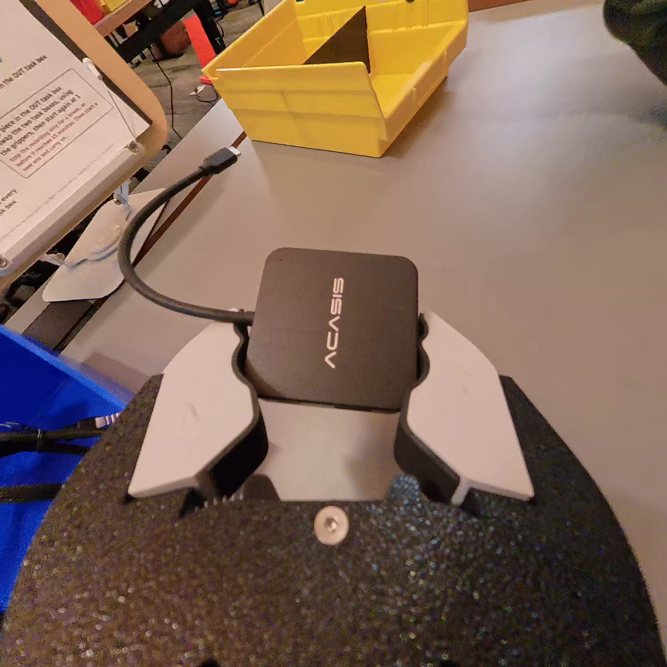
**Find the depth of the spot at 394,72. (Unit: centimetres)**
44 cm

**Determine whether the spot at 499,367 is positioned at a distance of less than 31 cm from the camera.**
Yes

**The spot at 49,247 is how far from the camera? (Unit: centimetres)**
32 cm

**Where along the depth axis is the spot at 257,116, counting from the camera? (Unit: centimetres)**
42 cm

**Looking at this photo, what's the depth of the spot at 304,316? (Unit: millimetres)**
103 mm

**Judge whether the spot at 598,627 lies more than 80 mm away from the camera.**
No

